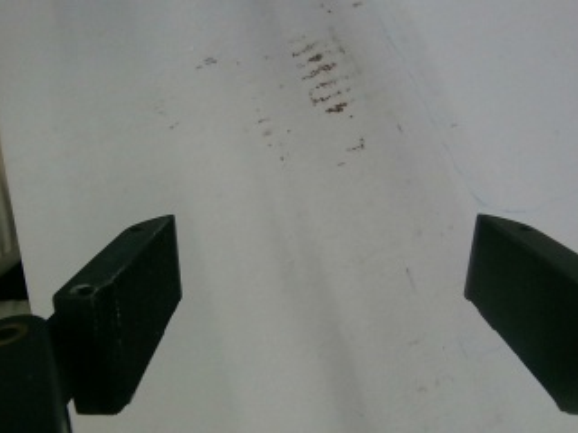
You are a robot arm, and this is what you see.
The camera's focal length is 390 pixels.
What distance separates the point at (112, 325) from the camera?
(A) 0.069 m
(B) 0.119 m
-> A
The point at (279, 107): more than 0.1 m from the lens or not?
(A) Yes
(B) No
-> A
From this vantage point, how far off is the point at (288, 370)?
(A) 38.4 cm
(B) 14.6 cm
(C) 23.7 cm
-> C
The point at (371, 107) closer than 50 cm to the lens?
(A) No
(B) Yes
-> B
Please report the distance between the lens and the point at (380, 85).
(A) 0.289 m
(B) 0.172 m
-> A
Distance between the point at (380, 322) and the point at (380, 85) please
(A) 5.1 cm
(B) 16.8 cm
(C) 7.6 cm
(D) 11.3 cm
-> B
